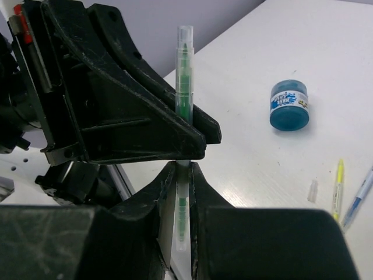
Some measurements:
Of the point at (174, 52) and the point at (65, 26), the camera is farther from the point at (174, 52).
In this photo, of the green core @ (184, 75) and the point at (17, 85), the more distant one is the point at (17, 85).
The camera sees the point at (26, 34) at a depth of 13.0 centimetres.
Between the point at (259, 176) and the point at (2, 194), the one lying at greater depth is the point at (2, 194).
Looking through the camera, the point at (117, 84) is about 12.7 centimetres away.
